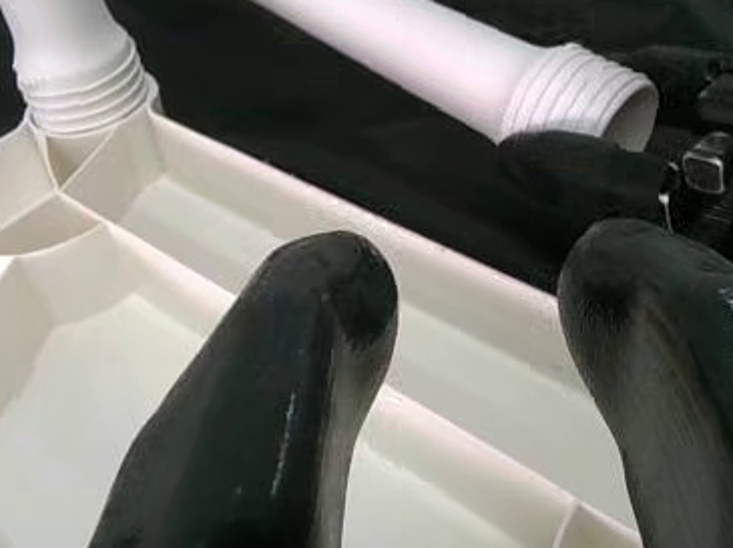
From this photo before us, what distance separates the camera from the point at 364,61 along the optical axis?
0.338 m

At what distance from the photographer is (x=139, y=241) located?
10.97 inches

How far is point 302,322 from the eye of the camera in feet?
0.247

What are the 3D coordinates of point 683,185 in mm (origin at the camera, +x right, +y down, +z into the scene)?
(98, -27, 245)

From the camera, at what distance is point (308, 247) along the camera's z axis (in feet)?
0.301

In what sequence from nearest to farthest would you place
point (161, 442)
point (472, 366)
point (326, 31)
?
1. point (161, 442)
2. point (472, 366)
3. point (326, 31)

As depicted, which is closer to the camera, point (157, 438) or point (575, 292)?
point (157, 438)

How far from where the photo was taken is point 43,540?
0.767 ft

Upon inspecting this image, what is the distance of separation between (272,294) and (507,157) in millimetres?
215

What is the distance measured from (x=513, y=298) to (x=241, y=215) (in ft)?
0.392

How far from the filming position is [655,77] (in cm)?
26.8

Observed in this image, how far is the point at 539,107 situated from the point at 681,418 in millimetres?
220

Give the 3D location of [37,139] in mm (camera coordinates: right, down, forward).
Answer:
(-129, -53, 323)

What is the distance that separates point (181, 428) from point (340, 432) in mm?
15

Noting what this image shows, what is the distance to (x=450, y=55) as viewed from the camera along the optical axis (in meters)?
0.301

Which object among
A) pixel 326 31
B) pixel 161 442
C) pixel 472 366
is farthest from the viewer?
pixel 326 31

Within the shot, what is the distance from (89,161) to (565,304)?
0.244 metres

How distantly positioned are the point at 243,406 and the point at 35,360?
0.231 metres

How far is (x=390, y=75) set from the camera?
1.081 feet

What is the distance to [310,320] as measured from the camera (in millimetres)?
76

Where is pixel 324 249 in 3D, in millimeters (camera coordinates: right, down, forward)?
(-5, -3, 91)

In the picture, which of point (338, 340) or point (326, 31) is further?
point (326, 31)

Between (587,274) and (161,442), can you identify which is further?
(587,274)
